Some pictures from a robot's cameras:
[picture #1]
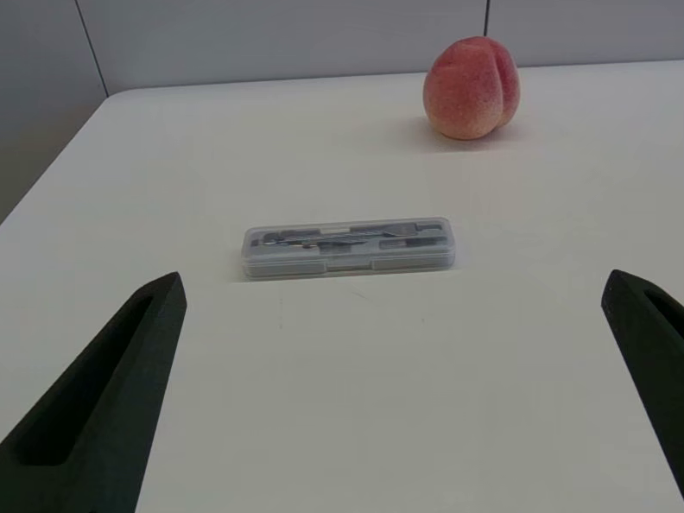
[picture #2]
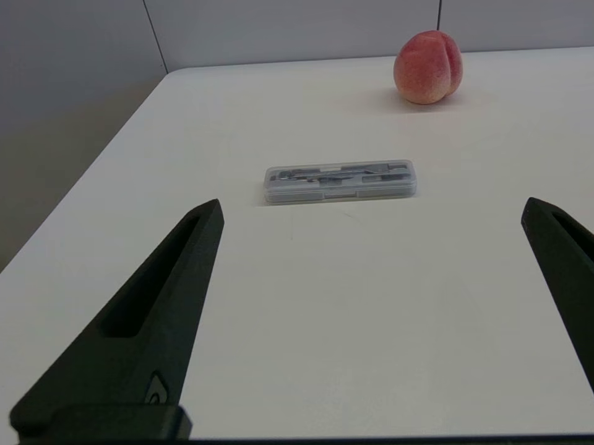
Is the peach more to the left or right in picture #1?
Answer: Right
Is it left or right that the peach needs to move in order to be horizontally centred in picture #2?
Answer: Left
